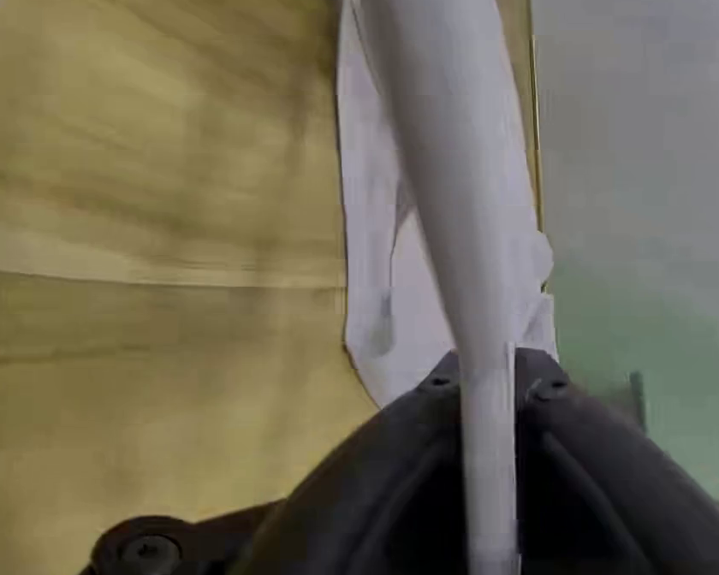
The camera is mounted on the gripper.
### Camera distance of the spot at pixel (168,192)? Measure in mm. Number only.
147

### Find the depth of the spot at pixel (627,192). Measure in mm. Number only.
686

### I want the one farther from the camera, the spot at pixel (370,218) or the spot at pixel (640,17).
spot at pixel (640,17)

